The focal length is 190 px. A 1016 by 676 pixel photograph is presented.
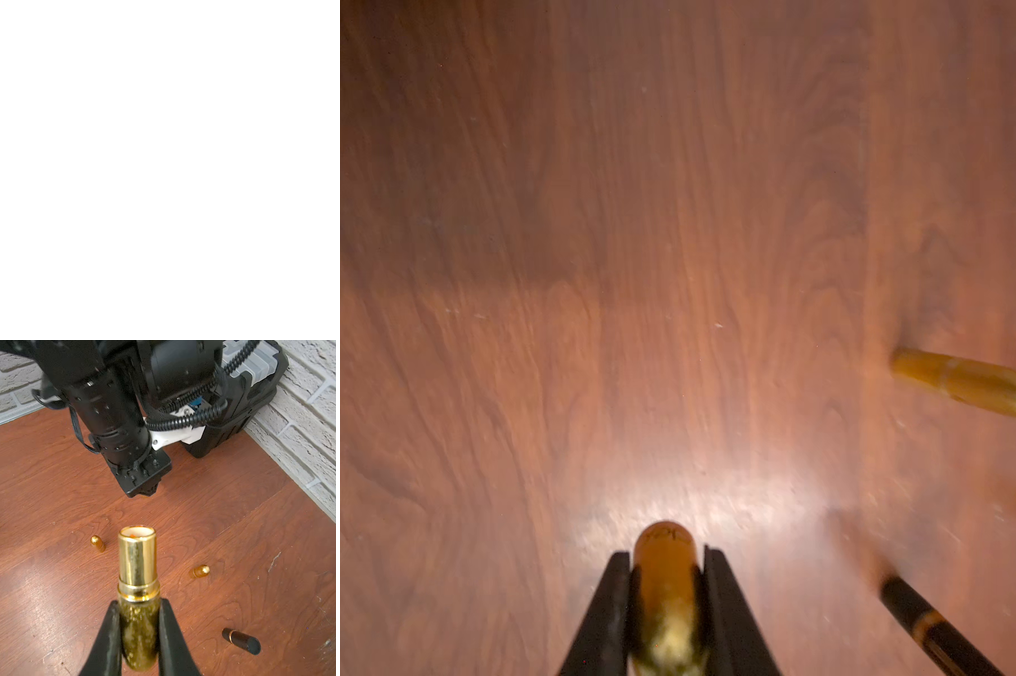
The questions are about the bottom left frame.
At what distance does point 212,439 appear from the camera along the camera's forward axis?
417 mm

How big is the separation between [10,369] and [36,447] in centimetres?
19.6

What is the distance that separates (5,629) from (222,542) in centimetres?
42.9

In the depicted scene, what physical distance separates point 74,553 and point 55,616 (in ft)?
0.342

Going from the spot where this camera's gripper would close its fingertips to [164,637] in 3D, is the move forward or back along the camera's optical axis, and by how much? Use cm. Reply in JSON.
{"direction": "back", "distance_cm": 3.0}

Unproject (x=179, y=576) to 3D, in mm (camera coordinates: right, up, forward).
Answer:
(19, -125, 377)

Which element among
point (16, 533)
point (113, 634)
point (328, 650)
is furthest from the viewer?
point (328, 650)

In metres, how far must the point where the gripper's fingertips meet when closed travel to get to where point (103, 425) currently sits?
0.150

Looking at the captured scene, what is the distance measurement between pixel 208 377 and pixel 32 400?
58.2 cm

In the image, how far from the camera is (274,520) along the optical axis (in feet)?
1.505

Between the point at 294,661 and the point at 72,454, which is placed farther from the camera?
the point at 72,454

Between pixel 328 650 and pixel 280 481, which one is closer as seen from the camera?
pixel 328 650

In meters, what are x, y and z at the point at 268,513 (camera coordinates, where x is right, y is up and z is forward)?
(0.223, -0.010, 0.464)

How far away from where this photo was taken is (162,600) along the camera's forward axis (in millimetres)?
82

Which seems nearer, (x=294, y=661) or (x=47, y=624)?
(x=47, y=624)

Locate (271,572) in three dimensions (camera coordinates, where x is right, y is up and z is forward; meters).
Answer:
(0.203, -0.120, 0.413)

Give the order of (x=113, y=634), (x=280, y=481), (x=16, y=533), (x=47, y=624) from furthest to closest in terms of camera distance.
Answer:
(x=280, y=481) → (x=16, y=533) → (x=47, y=624) → (x=113, y=634)

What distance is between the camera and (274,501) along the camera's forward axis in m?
0.478

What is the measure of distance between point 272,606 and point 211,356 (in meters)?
0.403

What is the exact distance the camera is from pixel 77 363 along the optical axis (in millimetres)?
121

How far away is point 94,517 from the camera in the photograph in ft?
1.272

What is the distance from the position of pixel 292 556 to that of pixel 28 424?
68.2 cm

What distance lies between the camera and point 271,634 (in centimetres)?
37.2

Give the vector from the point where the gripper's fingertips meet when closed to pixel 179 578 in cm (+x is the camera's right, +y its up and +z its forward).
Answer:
(3.1, -7.8, 28.0)

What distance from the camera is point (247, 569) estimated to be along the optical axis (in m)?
0.407

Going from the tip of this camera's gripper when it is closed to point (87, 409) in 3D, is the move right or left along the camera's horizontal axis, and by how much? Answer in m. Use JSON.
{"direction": "left", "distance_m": 0.056}

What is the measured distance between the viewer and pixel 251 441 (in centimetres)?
53.8
